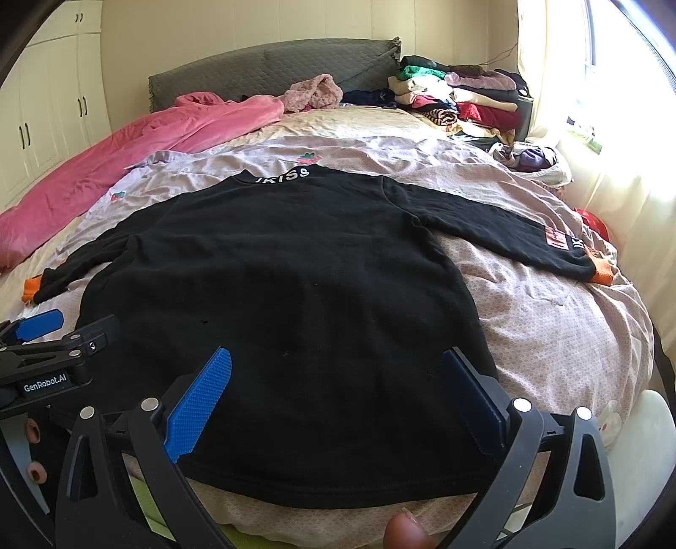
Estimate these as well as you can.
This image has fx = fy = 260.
In the depth comparison of the spot at (372, 400) and the spot at (386, 174), the closer one is the spot at (372, 400).
The range from the camera to the spot at (350, 416) is 0.15 m.
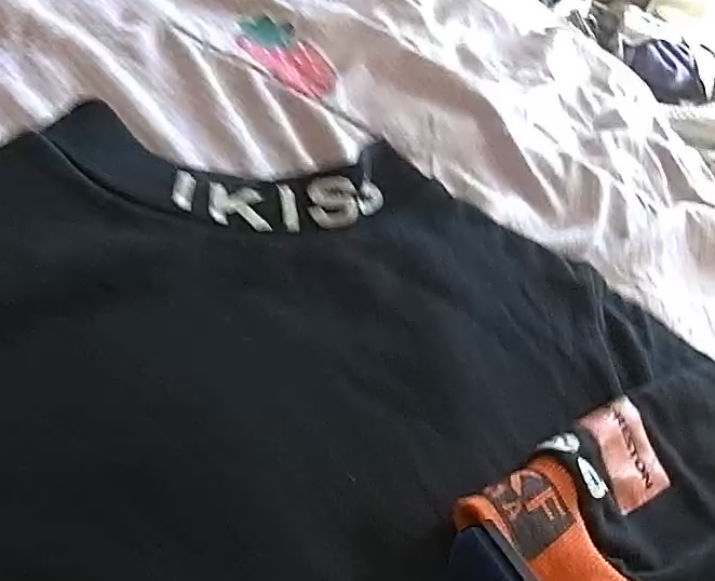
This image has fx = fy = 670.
In the depth comparison of the spot at (212, 444) and the spot at (406, 294), the closer one is the spot at (212, 444).
The range from the camera to the spot at (646, 44) is 1.38 m.
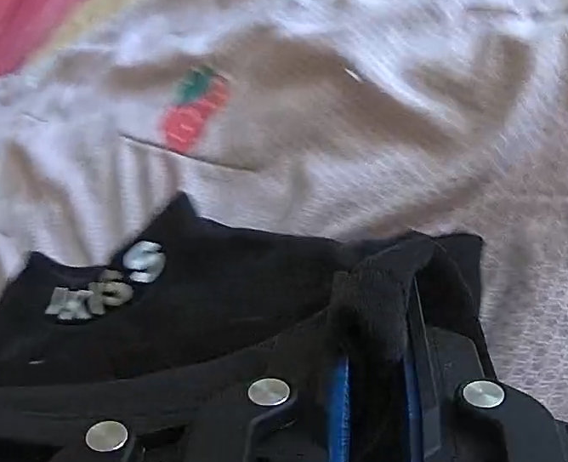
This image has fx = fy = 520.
In the depth comparison of the spot at (235, 58) and the spot at (83, 368), the closer one is the spot at (83, 368).
The range from the camera to the spot at (341, 66) is 0.25 m.
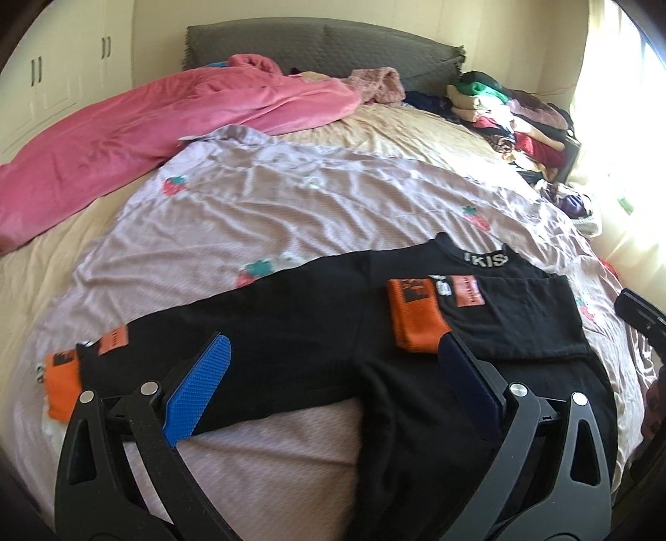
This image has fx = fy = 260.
In the depth comparison of the spot at (336, 195) and the spot at (269, 291), the closer one is the spot at (269, 291).
The range from the camera to the spot at (457, 351) is 0.09 m.
